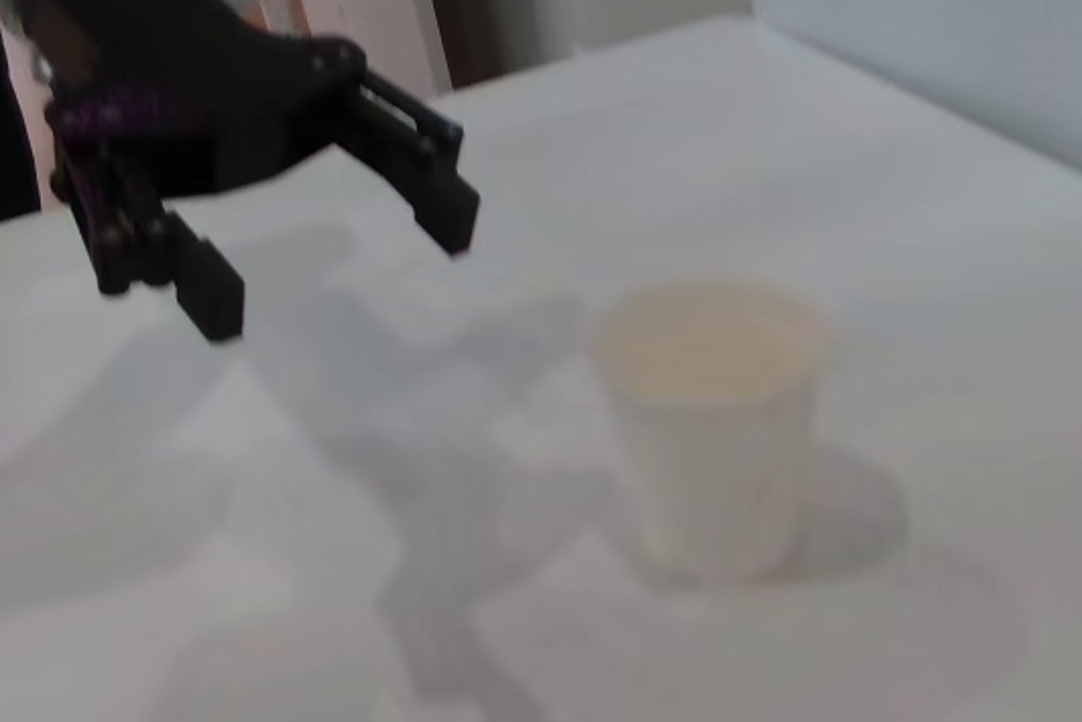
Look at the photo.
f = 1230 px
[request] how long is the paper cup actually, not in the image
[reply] 9.6 cm
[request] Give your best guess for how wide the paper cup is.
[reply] 6.2 cm
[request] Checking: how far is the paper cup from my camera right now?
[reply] 36.3 cm
